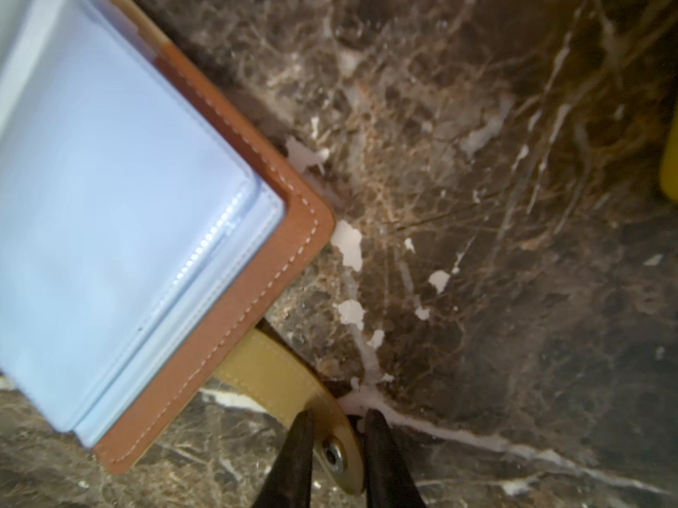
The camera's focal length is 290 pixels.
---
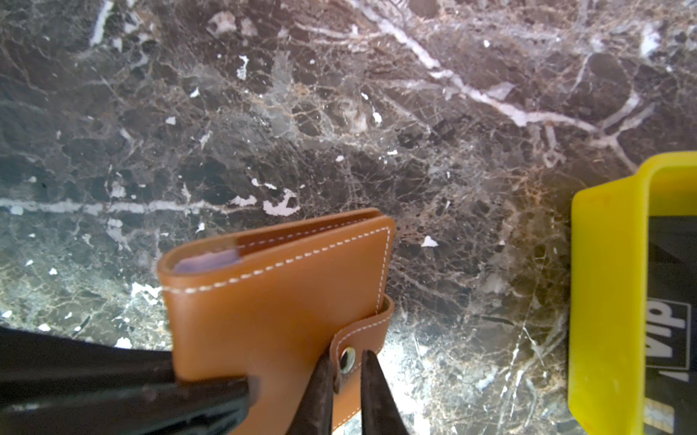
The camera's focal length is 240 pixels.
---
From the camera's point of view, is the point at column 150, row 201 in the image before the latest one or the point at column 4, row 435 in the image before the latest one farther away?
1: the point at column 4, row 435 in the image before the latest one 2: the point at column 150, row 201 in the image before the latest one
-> 1: the point at column 4, row 435 in the image before the latest one
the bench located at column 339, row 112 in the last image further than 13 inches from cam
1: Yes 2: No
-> 2: No
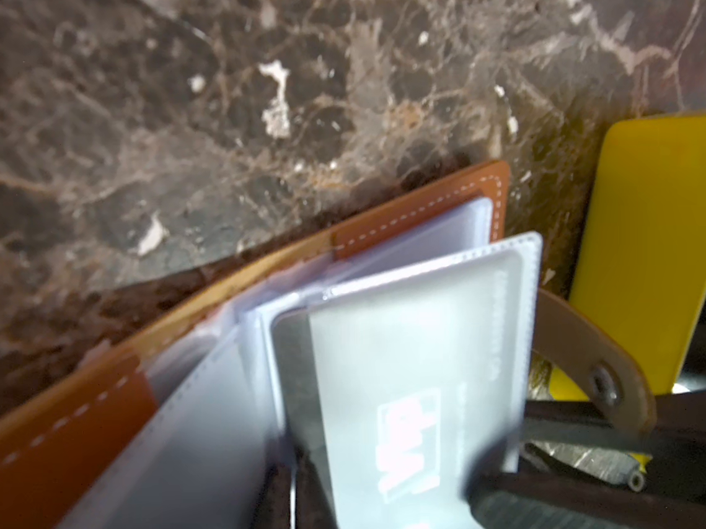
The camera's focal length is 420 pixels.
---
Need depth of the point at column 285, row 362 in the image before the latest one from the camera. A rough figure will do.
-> 3 inches
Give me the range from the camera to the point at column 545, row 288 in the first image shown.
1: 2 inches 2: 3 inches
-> 2: 3 inches
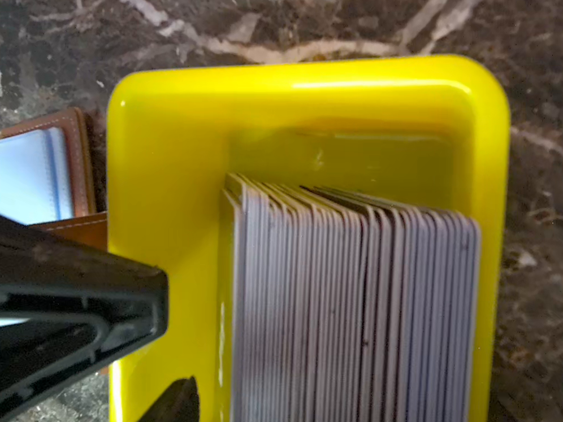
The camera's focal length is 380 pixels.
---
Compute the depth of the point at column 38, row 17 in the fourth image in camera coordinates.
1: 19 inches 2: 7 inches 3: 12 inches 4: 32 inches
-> 2: 7 inches
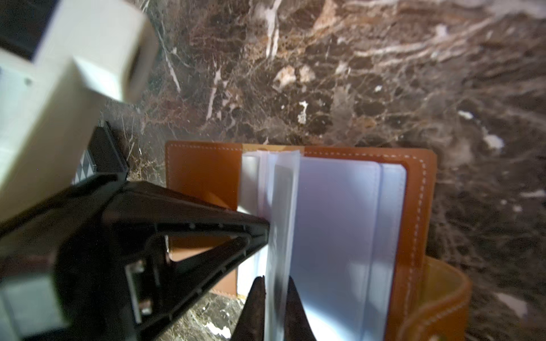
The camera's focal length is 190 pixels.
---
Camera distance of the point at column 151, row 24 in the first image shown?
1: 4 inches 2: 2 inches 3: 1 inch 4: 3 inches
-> 4: 3 inches
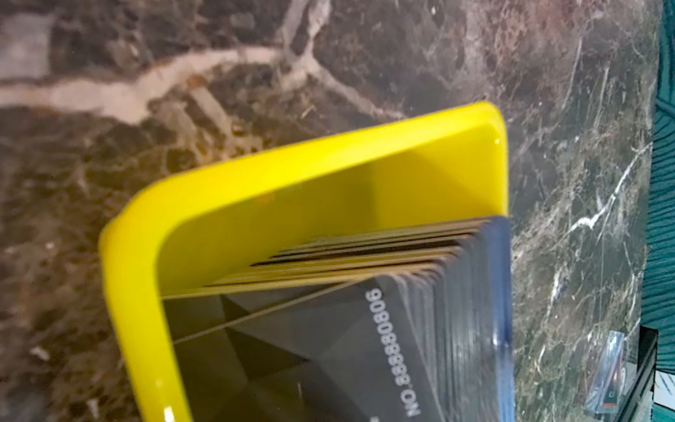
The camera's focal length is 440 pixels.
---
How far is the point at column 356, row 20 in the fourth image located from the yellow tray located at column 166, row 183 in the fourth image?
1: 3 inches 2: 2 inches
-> 1: 3 inches
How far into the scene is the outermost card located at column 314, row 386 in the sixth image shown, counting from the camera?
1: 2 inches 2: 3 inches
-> 2: 3 inches
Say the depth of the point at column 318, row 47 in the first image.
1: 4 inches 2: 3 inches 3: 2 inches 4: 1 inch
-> 2: 3 inches
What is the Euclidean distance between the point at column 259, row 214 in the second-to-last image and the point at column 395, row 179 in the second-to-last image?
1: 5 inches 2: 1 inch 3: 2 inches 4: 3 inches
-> 4: 3 inches
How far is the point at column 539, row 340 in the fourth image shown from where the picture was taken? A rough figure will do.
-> 4 inches
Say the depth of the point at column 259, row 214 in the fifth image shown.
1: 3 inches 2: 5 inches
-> 2: 5 inches
